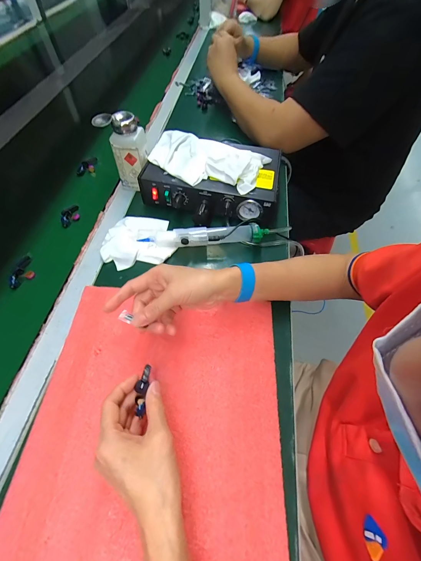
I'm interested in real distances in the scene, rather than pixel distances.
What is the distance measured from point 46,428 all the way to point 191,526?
0.18 meters

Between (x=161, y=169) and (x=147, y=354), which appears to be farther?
(x=161, y=169)

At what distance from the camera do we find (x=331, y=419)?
31.0cm

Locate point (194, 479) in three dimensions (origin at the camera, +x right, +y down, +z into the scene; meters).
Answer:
(-0.016, 0.200, 0.265)

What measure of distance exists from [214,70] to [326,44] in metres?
0.43

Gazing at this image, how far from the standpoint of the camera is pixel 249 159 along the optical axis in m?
0.43

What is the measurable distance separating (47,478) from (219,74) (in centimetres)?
78.2

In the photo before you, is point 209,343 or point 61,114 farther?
point 61,114

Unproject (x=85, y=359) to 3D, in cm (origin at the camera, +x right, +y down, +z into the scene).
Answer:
(-15.4, 9.7, 32.4)

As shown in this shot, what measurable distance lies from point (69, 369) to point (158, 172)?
0.33 metres

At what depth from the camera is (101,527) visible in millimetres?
244

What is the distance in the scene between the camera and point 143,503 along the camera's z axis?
8.08 inches

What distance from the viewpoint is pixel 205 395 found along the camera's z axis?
0.31 m

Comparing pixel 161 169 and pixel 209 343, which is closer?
pixel 209 343

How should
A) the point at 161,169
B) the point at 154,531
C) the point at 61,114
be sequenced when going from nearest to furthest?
the point at 154,531, the point at 161,169, the point at 61,114

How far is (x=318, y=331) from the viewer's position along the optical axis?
605 mm

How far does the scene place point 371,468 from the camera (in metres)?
0.24

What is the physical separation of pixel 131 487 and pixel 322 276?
0.30m

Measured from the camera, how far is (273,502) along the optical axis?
0.26 metres

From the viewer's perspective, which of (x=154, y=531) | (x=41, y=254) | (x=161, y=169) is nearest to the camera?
(x=154, y=531)

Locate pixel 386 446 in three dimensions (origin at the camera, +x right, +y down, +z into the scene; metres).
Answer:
(0.154, 0.145, 0.231)

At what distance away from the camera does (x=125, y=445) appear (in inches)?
8.66

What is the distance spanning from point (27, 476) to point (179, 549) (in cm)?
17.7
